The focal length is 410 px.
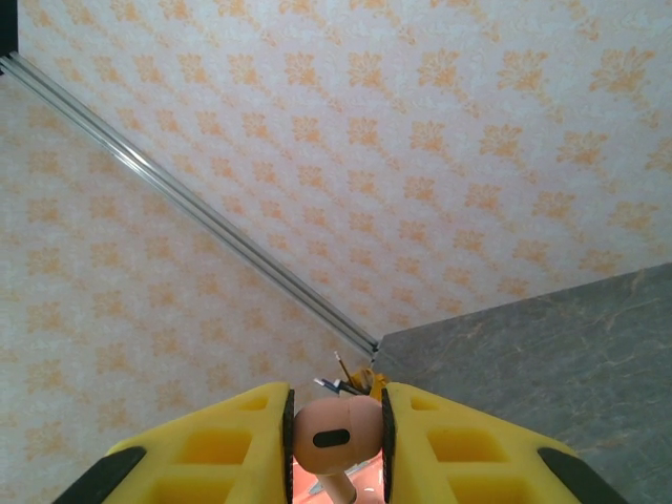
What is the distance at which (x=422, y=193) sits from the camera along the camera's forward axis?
0.64 metres

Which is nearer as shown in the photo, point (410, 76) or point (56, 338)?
point (410, 76)

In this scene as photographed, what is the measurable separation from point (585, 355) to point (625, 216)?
0.640 ft

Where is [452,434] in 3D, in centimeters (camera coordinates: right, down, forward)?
(1.9, 3.2, 7.0)

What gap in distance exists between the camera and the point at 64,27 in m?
0.67

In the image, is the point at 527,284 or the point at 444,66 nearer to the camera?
the point at 444,66

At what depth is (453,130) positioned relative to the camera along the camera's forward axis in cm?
54.4

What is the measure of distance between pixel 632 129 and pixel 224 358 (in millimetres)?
761

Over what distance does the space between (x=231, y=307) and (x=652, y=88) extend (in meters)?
0.77

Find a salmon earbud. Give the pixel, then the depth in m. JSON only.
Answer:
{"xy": [336, 433], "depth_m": 0.085}

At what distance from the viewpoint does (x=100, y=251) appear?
0.75m

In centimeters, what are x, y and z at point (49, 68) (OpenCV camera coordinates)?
(-54.1, -33.5, 75.8)

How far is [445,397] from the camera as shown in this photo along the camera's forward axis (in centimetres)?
70.9

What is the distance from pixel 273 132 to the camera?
666 millimetres

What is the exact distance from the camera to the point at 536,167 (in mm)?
536

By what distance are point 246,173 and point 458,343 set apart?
510 millimetres

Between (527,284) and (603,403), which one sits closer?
(603,403)

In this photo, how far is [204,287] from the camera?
846 mm
